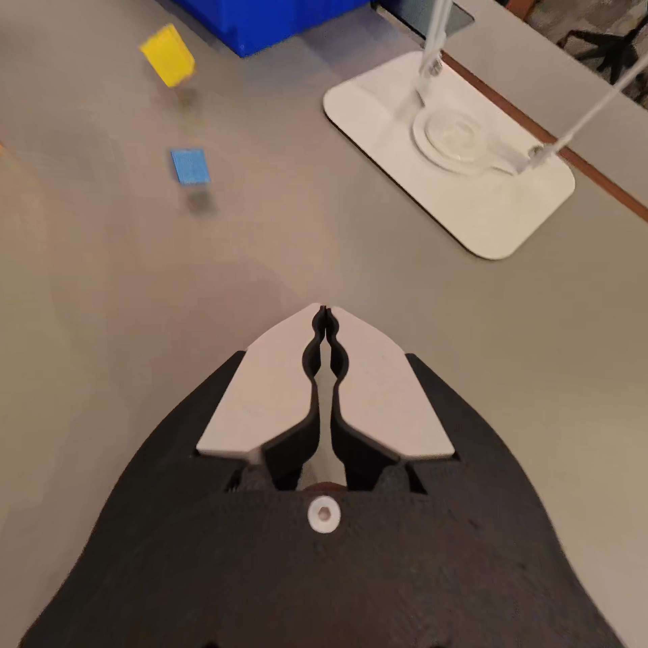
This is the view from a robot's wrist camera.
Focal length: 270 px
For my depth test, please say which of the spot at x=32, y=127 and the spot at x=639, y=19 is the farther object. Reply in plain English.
That would be the spot at x=639, y=19.
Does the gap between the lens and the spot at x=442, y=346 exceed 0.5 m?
No.
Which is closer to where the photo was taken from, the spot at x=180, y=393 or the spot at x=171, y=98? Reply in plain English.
The spot at x=180, y=393, by the look of it.
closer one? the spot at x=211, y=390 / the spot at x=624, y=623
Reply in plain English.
The spot at x=211, y=390, it seems.
